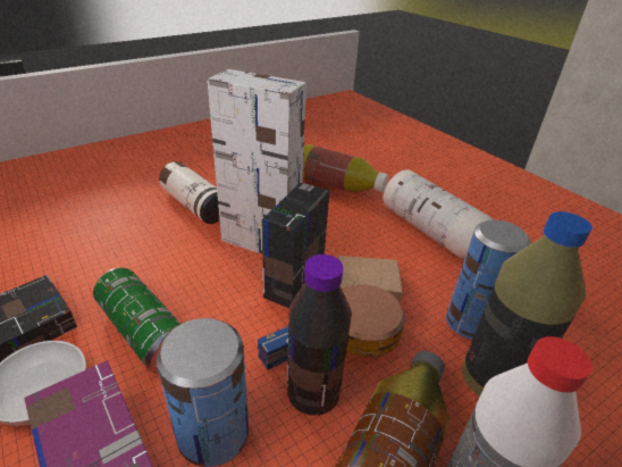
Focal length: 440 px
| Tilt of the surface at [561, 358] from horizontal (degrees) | 0° |
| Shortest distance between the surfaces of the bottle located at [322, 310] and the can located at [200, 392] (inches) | 2 inches |
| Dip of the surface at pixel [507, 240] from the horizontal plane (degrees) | 1° |
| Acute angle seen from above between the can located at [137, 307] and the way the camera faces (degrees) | 46° |
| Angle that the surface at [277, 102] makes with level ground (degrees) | 90° |
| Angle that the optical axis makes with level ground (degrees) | 36° |
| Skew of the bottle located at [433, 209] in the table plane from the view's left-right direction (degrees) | 56° |
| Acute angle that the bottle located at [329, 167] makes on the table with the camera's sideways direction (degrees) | 28° |
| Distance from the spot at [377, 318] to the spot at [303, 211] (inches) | 6 inches |
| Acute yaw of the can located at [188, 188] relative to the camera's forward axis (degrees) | 45° |
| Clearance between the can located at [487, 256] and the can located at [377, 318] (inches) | 2 inches |
